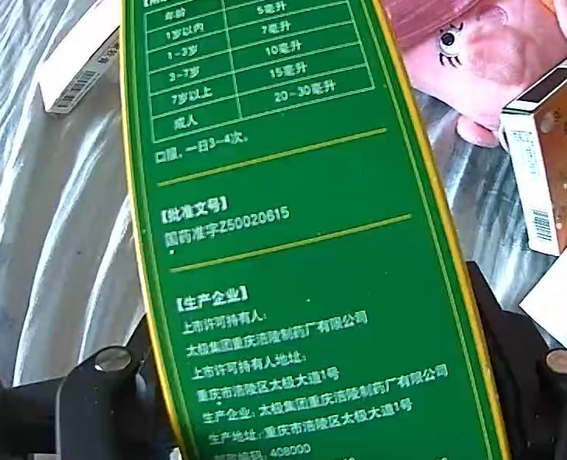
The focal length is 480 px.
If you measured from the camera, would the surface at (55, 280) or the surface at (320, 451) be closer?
the surface at (320, 451)
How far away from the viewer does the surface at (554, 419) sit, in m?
0.069 metres
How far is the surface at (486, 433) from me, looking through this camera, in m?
0.072 metres
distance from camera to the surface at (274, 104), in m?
0.088 metres
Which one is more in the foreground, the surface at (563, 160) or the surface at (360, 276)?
the surface at (360, 276)
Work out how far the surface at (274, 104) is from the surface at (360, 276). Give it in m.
0.035 metres
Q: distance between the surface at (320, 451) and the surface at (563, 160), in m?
0.201 metres
